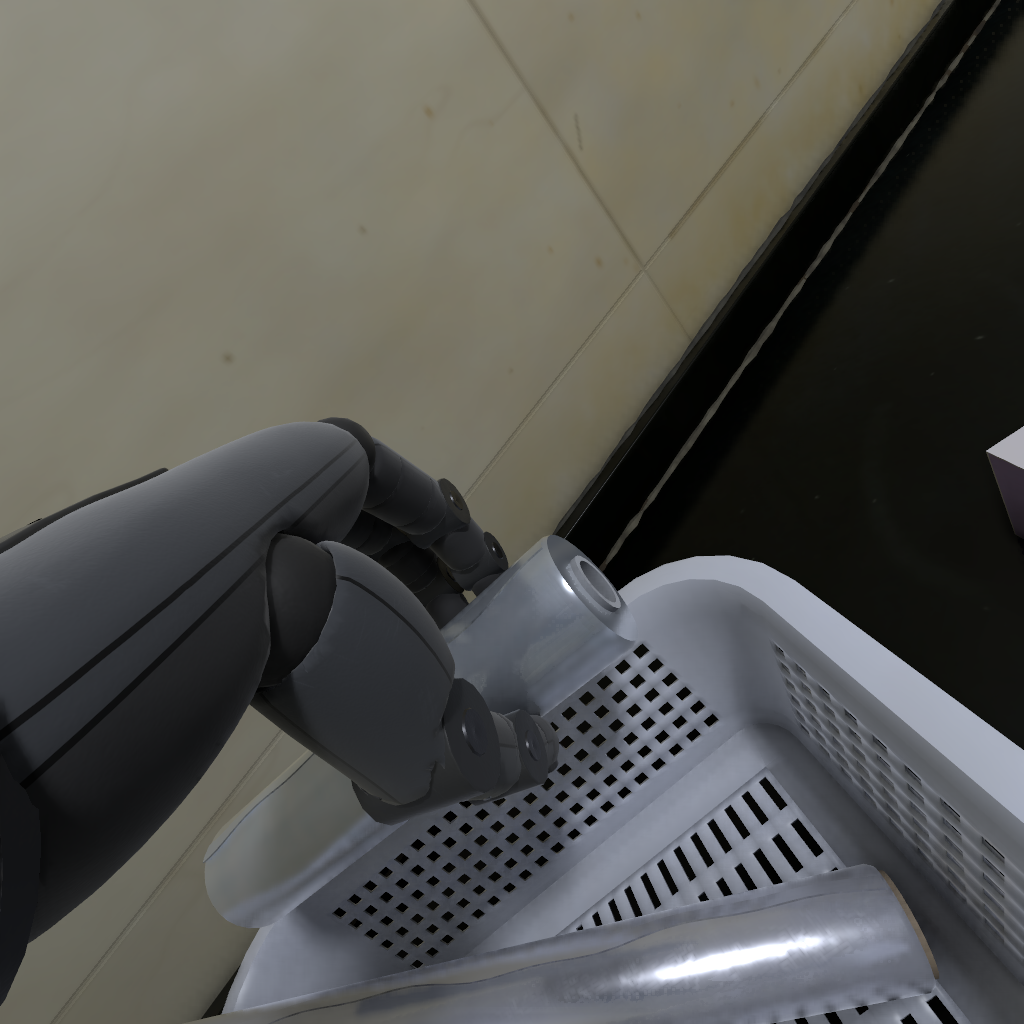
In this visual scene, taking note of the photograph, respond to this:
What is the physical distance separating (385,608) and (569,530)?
0.953ft

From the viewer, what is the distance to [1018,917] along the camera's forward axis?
13.6cm

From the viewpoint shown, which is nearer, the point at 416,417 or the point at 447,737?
the point at 447,737

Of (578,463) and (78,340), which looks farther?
(578,463)

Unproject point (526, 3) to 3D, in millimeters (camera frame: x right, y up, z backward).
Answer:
(9, 298, -314)

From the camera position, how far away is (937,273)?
0.350 metres

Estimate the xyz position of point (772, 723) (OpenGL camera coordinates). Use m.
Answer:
(0.117, -0.095, -0.241)

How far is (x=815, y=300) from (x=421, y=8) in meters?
0.331

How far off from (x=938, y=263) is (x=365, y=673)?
45.0 centimetres

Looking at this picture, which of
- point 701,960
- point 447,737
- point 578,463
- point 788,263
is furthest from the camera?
point 788,263

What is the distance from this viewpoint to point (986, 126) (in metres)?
0.411

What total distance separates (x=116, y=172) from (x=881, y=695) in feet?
1.164

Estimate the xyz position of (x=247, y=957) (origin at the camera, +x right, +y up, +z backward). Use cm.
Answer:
(-12.6, -21.2, -25.4)

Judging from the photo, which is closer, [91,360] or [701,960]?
[701,960]

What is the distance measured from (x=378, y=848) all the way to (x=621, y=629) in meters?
0.186

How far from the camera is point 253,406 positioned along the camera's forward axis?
10.97 inches

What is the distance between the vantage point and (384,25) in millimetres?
280

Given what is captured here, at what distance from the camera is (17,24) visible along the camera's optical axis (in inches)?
8.51

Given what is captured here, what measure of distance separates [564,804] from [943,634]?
18.0 cm

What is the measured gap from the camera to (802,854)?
0.206m

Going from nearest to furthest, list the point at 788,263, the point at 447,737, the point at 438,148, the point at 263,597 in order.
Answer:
the point at 263,597
the point at 447,737
the point at 438,148
the point at 788,263

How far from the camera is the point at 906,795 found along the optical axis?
0.160 m

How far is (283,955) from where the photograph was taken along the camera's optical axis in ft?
0.834
